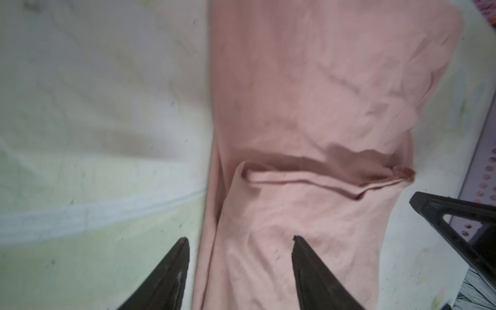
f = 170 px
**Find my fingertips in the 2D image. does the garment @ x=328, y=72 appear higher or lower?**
In the 2D image, the garment @ x=328, y=72 appears higher than the fingertips.

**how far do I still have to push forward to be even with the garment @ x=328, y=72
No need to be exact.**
9 cm in the pointing direction.

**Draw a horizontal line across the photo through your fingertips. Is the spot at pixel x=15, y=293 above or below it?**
In the photo, the spot at pixel x=15, y=293 is below the fingertips.

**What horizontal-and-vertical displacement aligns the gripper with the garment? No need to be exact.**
Roughly 7 cm to the right and 8 cm up.

